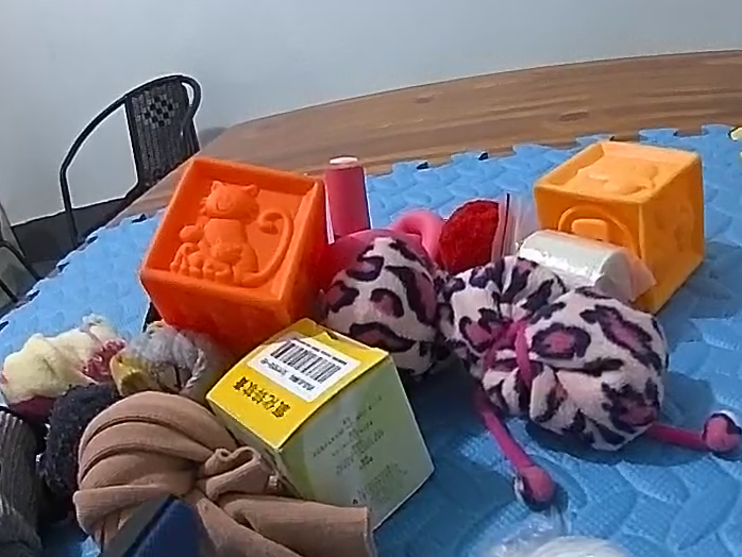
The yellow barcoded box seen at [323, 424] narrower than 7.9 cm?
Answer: yes
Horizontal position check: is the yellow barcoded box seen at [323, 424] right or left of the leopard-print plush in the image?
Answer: left
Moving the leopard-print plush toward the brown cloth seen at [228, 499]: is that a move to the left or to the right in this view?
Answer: left
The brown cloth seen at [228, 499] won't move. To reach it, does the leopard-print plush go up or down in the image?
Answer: down
